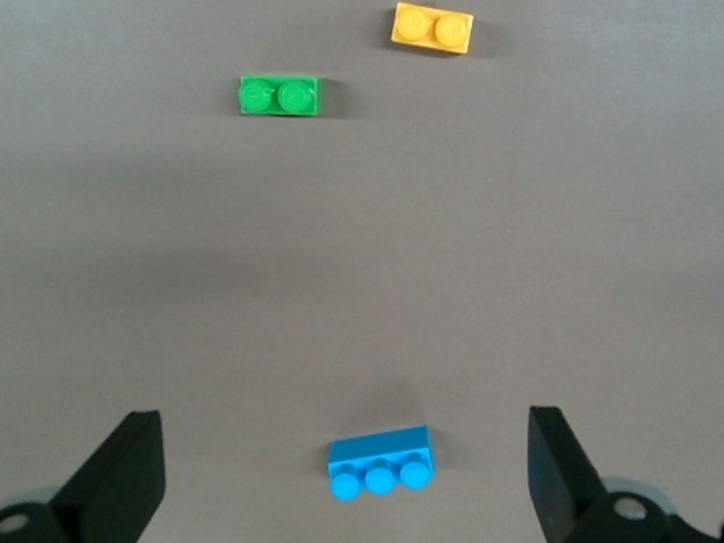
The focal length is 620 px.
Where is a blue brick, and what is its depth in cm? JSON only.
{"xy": [378, 462], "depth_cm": 55.6}
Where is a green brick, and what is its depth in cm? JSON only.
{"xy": [278, 97], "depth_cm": 49.5}
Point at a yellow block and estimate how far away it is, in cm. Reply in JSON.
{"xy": [431, 29], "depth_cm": 49.8}
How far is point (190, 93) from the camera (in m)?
0.545
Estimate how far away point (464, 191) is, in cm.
55.4
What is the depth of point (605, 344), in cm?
57.2
